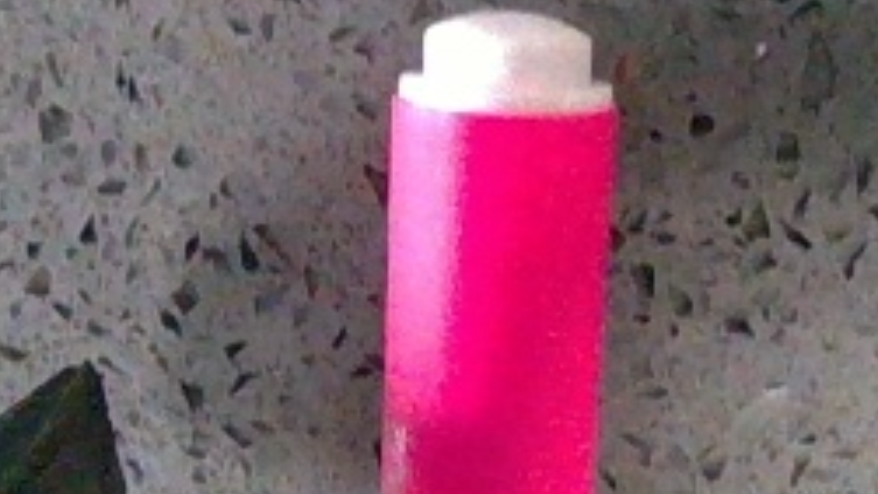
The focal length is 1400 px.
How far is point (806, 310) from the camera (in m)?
0.104
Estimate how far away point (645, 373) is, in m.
0.105
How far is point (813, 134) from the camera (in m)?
0.102
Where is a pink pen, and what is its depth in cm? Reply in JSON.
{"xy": [501, 127], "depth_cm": 9.1}
